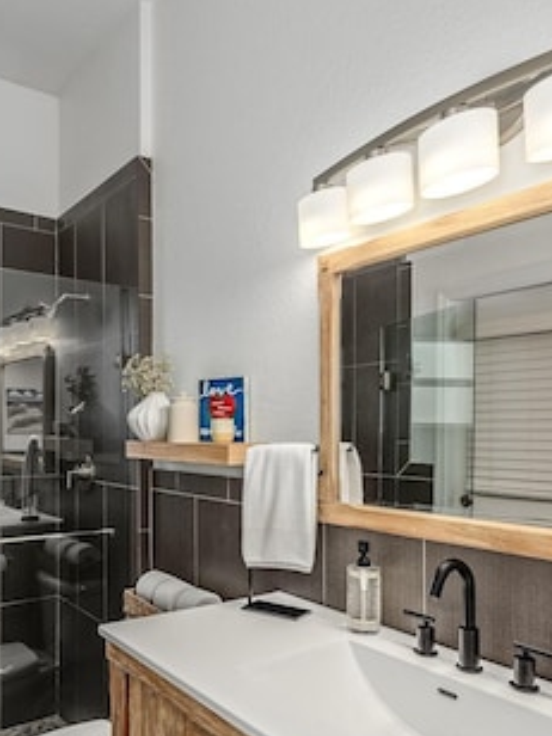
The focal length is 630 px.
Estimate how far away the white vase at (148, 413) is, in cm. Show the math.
Endpoints: (151, 392), (151, 442)
Actual span ≈ 15.9 cm
Span in pixels = 442 − 392 = 50 px
Depth = focal length × actual span / span in pixels = 630 × 15.9 / 50 = 200.3 cm
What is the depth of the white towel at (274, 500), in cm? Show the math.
Endpoints: (281, 442), (278, 570)
Actual span ≈ 33.1 cm
Span in pixels = √((281 − 278)² + (570 − 442)²) = 128 px
Depth = focal length × actual span / span in pixels = 630 × 33.1 / 128 = 162.9 cm
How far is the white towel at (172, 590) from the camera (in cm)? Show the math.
Endpoints: (143, 572), (217, 604)
Actual span ≈ 25.3 cm
Span in pixels = √((217 − 143)² + (604 − 572)²) = 81 px
Depth = focal length × actual span / span in pixels = 630 × 25.3 / 81 = 196.8 cm
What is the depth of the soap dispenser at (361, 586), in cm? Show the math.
Endpoints: (364, 539), (364, 633)
Actual span ≈ 20.8 cm
Span in pixels = 633 − 539 = 94 px
Depth = focal length × actual span / span in pixels = 630 × 20.8 / 94 = 139.4 cm
